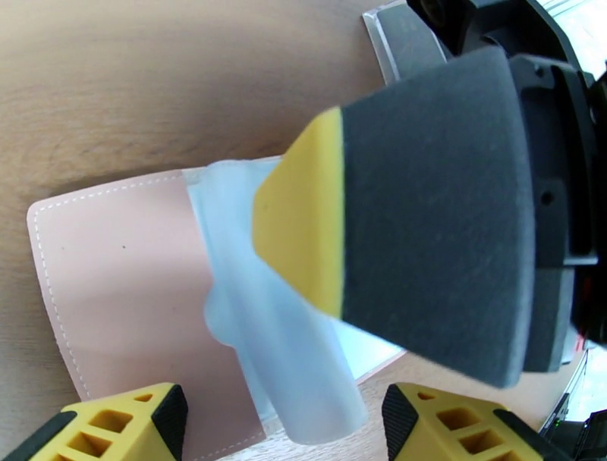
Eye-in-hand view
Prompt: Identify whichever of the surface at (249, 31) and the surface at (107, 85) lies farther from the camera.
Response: surface at (249, 31)

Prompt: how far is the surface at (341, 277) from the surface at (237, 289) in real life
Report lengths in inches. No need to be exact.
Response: 3

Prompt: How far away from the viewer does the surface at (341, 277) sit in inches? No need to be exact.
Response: 2

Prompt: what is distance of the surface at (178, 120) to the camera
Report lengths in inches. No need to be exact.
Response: 5

